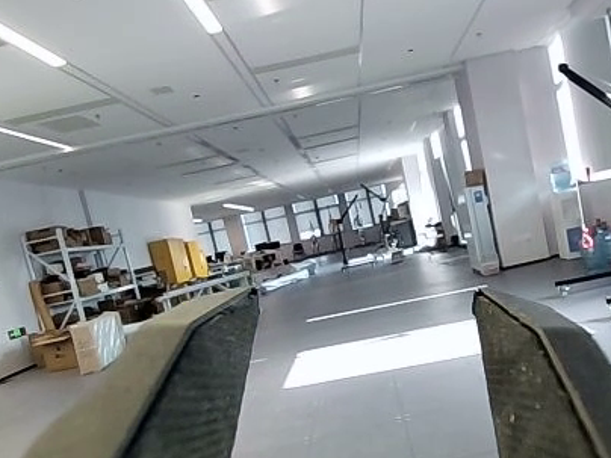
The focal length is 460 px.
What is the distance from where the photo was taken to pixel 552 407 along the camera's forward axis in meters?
0.059

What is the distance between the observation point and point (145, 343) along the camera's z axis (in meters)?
0.072

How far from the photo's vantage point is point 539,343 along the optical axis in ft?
0.212

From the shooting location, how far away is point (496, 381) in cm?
8.0

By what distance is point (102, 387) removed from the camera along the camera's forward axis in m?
0.067
